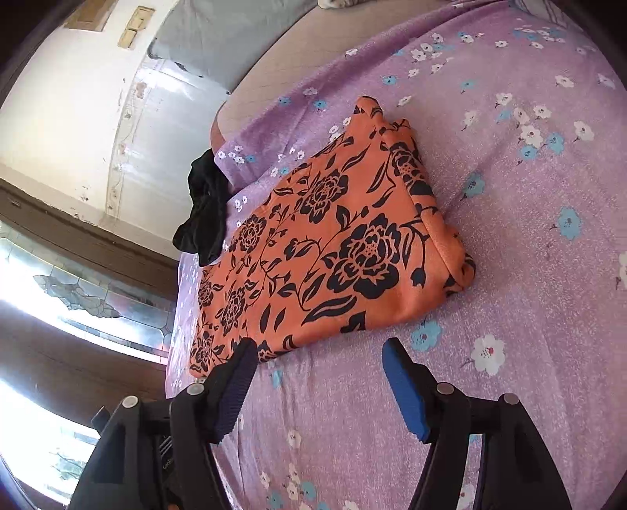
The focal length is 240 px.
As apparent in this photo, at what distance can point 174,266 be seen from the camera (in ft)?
3.959

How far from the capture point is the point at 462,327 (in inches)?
5.26

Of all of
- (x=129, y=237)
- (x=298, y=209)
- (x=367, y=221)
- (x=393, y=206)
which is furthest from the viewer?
(x=129, y=237)

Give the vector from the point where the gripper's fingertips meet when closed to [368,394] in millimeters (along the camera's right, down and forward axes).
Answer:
(37, 53, 37)

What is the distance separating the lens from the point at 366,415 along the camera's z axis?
0.520ft

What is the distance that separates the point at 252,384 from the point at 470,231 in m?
0.293

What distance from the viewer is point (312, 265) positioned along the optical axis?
0.753ft

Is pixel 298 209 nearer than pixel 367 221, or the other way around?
pixel 367 221

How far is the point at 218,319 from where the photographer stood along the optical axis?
1.230 feet

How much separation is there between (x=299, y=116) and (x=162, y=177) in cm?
78.6

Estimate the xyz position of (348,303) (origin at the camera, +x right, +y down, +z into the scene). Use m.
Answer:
(0.022, 0.020, 0.174)

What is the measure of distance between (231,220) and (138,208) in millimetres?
851

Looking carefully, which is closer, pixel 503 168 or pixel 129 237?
pixel 503 168

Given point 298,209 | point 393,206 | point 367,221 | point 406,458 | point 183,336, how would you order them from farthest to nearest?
point 183,336 → point 298,209 → point 367,221 → point 393,206 → point 406,458

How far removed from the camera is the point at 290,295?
0.236m

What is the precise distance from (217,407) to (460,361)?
0.137 m

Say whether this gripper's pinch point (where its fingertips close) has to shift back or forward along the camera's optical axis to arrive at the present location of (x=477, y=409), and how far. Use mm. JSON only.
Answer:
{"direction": "back", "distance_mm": 67}

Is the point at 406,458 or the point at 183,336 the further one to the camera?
the point at 183,336

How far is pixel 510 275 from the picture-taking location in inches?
4.62

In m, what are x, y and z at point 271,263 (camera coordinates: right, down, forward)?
(-0.057, -0.017, 0.296)

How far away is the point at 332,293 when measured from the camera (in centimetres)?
19.1

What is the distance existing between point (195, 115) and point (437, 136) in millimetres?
827

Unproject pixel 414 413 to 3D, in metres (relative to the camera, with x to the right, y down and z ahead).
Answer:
(0.033, 0.047, 0.069)

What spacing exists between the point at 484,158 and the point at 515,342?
14.8 centimetres

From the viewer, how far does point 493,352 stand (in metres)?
0.111

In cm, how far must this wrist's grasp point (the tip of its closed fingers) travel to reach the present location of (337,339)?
8.5

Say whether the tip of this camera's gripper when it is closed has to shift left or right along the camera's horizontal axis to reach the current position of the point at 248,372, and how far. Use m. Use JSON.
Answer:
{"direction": "left", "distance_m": 0.032}
